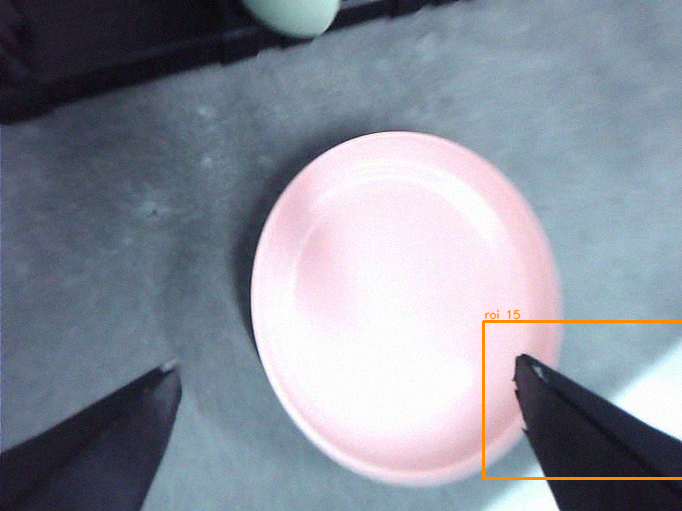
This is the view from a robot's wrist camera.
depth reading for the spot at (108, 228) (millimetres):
264
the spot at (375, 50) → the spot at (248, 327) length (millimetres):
213
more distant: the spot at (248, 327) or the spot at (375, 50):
spot at (375, 50)
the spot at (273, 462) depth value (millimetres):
273
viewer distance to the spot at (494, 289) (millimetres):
330
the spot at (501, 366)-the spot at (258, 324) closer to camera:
spot at (258, 324)
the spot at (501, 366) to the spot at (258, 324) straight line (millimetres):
165
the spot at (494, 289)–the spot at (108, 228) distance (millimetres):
242
